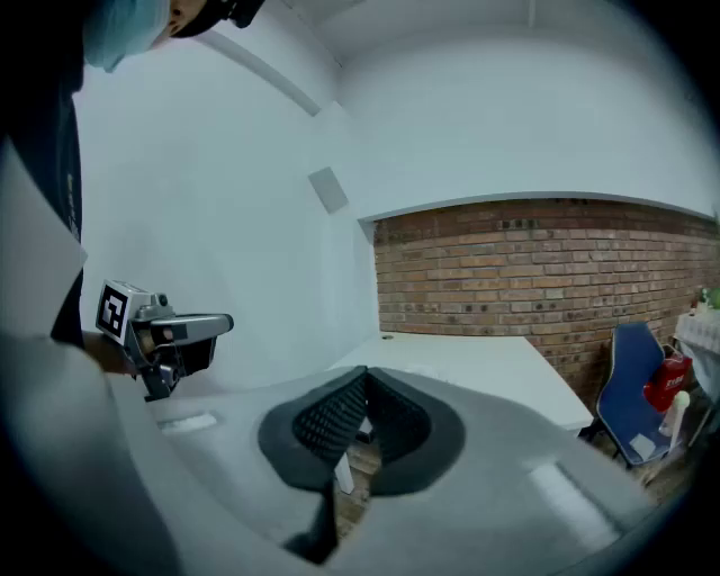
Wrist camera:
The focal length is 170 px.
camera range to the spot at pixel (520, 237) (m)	0.66
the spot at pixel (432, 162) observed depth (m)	0.70
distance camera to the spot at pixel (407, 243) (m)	0.94
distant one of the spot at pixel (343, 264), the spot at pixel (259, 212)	spot at pixel (343, 264)
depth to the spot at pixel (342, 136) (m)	0.88
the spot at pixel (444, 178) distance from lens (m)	0.68
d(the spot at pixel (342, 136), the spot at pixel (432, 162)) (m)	0.61
